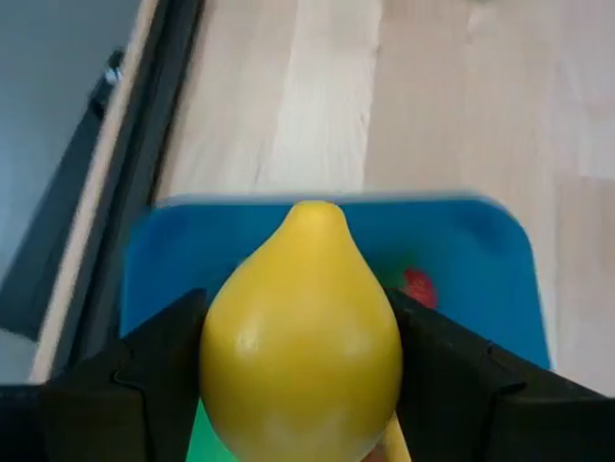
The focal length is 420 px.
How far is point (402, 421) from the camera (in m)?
0.086
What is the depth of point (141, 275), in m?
0.134
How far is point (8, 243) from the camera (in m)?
1.093
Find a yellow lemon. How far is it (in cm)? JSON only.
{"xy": [300, 335], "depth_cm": 7.5}
